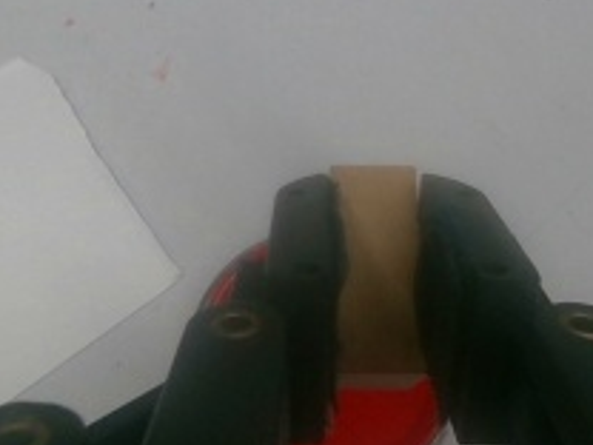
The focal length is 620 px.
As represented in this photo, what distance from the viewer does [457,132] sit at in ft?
0.765

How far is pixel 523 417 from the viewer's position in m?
0.072

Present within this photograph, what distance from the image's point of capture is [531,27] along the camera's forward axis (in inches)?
10.23

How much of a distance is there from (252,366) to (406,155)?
171mm

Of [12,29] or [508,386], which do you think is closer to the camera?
[508,386]

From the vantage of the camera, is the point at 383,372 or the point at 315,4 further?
the point at 315,4

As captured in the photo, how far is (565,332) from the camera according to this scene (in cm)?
7.0

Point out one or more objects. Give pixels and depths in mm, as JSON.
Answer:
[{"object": "small brown wooden block", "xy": [374, 266], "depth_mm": 102}]

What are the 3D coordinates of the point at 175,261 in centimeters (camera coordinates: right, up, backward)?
(-3.9, -1.2, -20.3)

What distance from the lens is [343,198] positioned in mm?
107

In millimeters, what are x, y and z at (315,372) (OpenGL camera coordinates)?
(2, -19, -80)

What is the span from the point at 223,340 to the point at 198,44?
193 millimetres

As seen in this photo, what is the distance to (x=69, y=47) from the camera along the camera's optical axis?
23.7 centimetres

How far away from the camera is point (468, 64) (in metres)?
0.248

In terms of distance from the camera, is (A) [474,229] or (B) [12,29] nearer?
(A) [474,229]

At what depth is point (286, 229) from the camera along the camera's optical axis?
0.091 m

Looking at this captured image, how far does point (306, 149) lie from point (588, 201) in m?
0.106

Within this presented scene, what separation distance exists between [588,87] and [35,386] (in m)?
0.231
